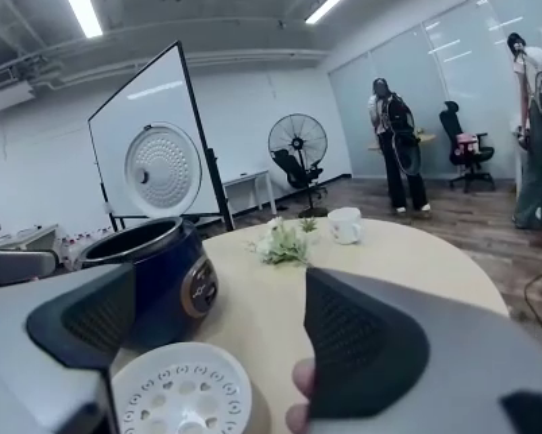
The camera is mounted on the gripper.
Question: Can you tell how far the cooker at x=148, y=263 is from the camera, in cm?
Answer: 28.4 cm

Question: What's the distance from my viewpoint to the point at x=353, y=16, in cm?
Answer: 258.8 cm

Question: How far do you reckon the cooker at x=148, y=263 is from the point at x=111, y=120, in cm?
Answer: 133.1 cm

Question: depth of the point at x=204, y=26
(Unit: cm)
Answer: 233.8 cm

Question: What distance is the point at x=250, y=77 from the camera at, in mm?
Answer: 3144 mm

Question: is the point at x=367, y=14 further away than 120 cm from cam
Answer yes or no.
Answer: yes

